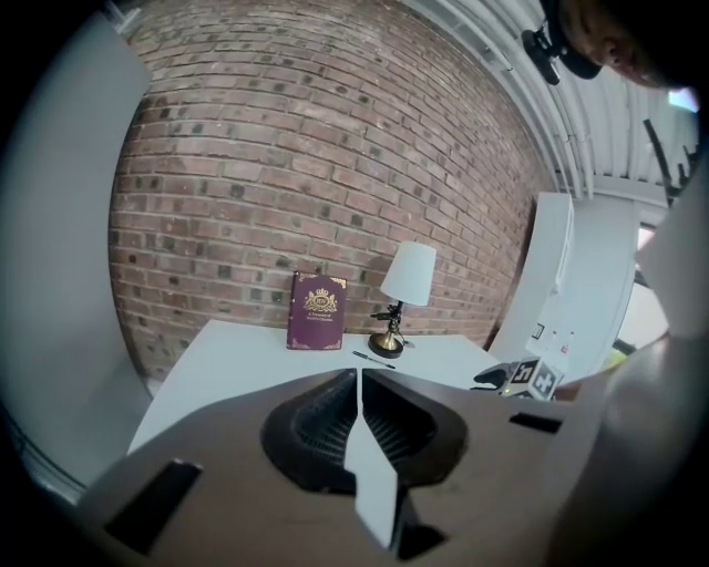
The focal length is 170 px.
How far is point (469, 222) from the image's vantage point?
675 mm

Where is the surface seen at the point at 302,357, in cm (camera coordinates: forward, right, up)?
(43.4, -14.8, -20.3)

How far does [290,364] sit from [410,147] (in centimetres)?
79.4

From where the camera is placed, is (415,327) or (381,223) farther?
(415,327)

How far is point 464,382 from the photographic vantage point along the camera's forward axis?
47.1cm

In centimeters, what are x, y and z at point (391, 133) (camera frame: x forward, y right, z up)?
(44.6, 12.2, 51.6)

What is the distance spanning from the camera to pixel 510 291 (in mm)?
1053

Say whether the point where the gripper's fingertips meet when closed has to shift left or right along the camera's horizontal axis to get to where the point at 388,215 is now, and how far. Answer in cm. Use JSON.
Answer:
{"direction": "right", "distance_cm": 10.3}

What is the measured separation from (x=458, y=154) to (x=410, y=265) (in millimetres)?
589

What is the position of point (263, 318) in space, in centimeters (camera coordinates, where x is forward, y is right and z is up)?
(50.6, -30.7, -11.2)

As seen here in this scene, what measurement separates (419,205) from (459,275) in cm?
42.1

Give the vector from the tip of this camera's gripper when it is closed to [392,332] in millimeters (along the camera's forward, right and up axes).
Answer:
(453, 121, -115)

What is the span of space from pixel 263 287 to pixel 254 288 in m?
0.028

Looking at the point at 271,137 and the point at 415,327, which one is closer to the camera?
the point at 271,137

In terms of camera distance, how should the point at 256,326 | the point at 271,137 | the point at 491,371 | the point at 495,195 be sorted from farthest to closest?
the point at 495,195, the point at 256,326, the point at 271,137, the point at 491,371

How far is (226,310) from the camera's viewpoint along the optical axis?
456 mm

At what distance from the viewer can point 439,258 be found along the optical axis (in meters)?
0.677

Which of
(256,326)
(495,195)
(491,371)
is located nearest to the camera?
(491,371)

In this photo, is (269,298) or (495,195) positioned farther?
(495,195)

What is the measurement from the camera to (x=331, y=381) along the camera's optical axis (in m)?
0.084

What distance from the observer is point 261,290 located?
480 millimetres

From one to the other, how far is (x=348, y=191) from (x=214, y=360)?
59.3cm

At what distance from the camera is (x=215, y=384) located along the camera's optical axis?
25.5 centimetres

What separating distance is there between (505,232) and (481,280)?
14.53 inches

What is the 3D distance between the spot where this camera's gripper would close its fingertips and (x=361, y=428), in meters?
0.287

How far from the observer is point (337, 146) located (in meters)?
0.416

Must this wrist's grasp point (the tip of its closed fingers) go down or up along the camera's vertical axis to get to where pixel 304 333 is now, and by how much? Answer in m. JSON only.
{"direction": "down", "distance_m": 0.084}
